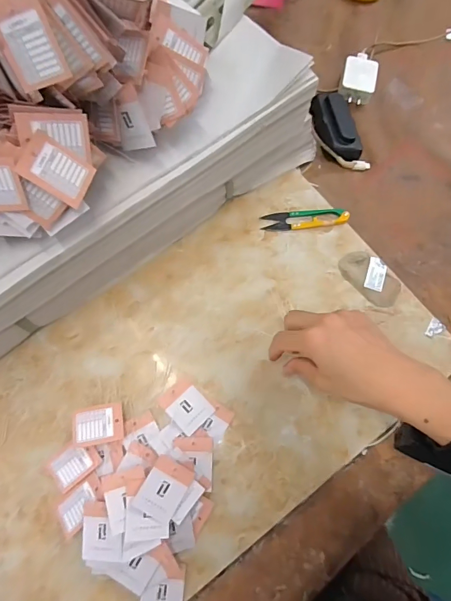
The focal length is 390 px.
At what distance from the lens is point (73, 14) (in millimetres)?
244

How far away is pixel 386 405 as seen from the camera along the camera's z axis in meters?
0.31

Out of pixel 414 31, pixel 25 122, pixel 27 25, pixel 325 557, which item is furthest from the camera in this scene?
pixel 414 31

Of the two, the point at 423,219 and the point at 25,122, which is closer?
the point at 25,122

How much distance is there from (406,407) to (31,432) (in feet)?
1.18

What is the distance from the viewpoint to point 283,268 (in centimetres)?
45.2

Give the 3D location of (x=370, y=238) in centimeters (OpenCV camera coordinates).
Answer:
(17.8, -7.6, 47.9)

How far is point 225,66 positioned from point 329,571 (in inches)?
20.12

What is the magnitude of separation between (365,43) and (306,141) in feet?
0.80

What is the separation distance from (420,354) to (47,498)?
412mm

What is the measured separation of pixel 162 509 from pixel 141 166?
319 millimetres

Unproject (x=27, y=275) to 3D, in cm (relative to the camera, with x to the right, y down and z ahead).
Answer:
(-17.5, -2.2, 34.5)

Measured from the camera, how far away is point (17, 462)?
0.39 m

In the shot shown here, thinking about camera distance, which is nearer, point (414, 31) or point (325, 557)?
point (325, 557)

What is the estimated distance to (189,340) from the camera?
0.43m

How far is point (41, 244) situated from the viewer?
0.35m

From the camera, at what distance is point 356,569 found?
0.41 meters

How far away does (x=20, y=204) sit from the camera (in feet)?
0.97

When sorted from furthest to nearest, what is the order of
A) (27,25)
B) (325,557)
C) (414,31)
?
(414,31), (325,557), (27,25)

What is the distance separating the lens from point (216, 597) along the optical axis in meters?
0.37

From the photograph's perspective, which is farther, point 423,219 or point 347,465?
point 423,219

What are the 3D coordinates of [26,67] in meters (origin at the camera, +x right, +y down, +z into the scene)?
(-0.134, -0.156, 0.262)

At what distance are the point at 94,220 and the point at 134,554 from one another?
30.4 cm
